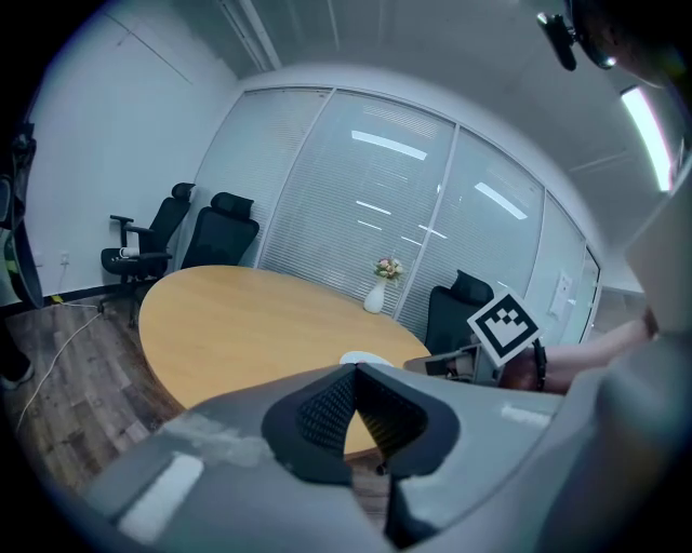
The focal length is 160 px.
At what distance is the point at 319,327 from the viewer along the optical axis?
47.6cm

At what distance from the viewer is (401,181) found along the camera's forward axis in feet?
3.244

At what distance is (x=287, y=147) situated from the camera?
1020 mm

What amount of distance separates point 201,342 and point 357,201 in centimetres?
107.4

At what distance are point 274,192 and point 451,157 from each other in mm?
1349

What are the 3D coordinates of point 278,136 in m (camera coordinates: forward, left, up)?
(1.015, 0.562, 1.147)

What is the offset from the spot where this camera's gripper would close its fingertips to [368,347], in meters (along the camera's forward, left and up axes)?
(0.347, -0.052, -0.151)

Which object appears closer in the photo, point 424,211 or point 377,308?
point 377,308

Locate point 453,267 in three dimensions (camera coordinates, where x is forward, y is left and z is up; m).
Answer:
(1.020, -0.735, 0.075)

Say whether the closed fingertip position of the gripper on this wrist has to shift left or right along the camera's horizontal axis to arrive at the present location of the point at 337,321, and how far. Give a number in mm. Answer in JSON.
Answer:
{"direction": "left", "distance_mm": 44}

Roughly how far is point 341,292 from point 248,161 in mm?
1319

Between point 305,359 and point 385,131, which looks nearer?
point 305,359

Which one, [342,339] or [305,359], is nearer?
[305,359]

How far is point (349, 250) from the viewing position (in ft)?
3.507

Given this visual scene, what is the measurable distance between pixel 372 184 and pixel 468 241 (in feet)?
2.580

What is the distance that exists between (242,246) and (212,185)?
0.797m

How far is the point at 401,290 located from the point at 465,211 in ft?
2.432

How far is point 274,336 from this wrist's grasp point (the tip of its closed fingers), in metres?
0.307

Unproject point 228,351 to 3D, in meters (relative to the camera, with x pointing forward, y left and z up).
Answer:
(0.238, 0.212, -0.131)

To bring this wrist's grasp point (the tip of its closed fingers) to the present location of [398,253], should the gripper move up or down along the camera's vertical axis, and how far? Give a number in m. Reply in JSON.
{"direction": "up", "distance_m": 0.217}

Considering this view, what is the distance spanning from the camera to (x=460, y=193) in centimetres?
95.9

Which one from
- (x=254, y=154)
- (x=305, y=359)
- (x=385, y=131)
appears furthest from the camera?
(x=254, y=154)

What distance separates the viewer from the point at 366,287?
1.084 metres

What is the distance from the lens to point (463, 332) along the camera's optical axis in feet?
2.837

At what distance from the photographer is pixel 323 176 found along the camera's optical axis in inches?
40.55

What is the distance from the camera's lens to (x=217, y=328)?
27.9cm

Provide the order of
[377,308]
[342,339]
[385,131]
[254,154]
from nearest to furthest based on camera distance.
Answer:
[342,339], [377,308], [385,131], [254,154]
